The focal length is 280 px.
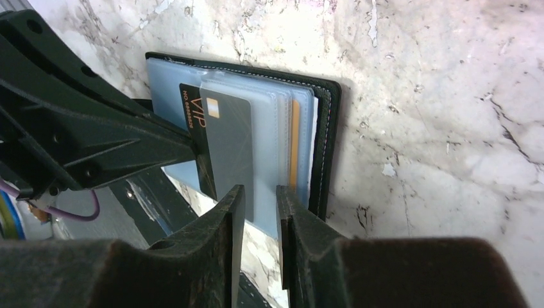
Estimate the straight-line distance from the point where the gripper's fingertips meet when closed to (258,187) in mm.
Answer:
16

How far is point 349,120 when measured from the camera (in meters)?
0.129

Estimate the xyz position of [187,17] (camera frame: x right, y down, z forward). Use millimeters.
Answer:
(-57, -90, 180)

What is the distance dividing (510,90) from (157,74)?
0.191 m

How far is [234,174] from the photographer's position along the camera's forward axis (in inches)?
6.87

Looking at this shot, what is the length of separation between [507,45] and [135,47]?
0.808 ft

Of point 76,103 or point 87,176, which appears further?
point 87,176

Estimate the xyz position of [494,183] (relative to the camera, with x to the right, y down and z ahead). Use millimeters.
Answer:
(80, 10, 100)

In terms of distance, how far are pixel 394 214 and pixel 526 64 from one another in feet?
0.242

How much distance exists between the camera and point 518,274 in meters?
0.103

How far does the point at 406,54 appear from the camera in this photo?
10.7 cm

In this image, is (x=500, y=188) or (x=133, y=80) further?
(x=133, y=80)

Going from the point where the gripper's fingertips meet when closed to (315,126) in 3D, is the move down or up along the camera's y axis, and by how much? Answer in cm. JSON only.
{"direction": "up", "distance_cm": 3.2}

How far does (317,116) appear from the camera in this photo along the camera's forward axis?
12.8 cm

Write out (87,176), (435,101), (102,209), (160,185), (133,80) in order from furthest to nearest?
(102,209) → (160,185) → (133,80) → (87,176) → (435,101)

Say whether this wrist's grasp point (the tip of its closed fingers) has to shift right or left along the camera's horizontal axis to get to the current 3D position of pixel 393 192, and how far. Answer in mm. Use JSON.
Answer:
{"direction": "right", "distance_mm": 61}

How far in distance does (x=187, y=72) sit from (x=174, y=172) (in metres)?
0.092

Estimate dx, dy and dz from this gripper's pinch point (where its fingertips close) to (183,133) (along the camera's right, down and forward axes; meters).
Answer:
(-0.054, -0.034, 0.036)

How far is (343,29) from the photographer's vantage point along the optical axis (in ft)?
0.390

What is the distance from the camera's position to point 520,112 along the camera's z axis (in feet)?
0.296

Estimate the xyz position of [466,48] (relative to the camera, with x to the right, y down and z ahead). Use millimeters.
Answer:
(66, -37, 94)

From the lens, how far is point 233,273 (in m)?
0.111

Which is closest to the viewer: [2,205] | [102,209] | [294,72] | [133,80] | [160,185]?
[294,72]

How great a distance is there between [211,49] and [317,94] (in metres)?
0.086

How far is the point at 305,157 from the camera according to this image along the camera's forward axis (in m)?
0.138

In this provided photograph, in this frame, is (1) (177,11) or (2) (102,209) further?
(2) (102,209)

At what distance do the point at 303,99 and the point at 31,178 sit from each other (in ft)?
0.554
